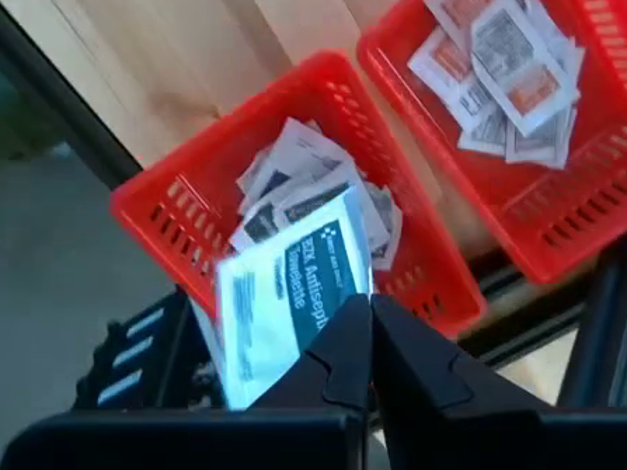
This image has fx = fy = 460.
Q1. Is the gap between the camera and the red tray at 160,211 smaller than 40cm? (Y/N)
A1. Y

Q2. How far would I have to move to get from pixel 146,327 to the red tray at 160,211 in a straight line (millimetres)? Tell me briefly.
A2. The actual distance between pixel 146,327 and the red tray at 160,211 is close to 289mm.

